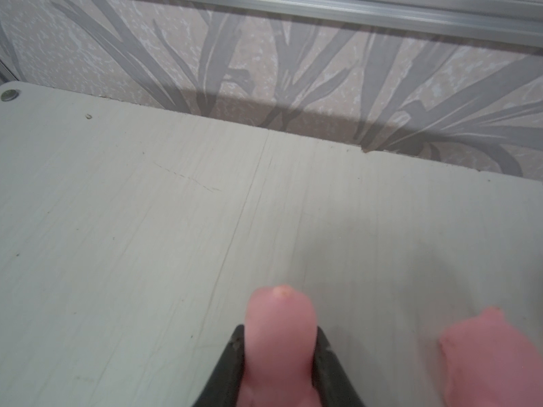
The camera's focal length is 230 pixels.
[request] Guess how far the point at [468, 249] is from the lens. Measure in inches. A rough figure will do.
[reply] 5in
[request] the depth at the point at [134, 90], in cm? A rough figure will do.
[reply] 43cm
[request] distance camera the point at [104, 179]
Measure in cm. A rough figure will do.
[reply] 15cm
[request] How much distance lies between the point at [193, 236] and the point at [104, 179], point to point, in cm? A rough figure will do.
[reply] 8cm
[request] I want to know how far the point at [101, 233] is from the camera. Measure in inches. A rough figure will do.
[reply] 5in
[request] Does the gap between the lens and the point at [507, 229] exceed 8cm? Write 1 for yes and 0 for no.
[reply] 1
